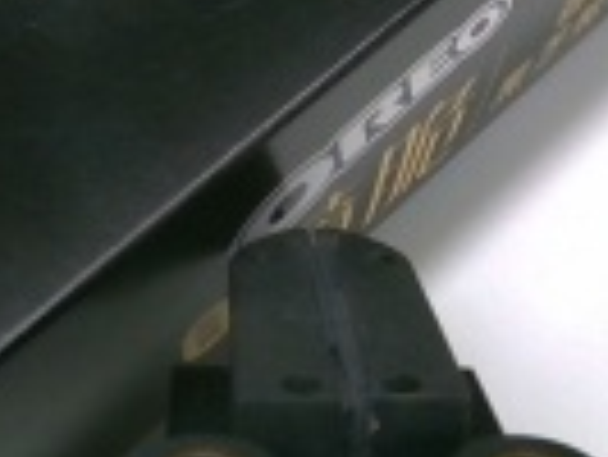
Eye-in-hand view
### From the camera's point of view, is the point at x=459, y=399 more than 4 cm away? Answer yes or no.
yes

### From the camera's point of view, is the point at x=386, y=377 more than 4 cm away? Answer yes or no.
yes

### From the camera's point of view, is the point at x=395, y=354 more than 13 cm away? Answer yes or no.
no

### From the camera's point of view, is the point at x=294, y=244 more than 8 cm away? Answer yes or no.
yes

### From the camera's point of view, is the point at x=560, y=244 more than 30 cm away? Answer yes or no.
no

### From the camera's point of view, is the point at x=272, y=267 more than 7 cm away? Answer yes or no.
yes

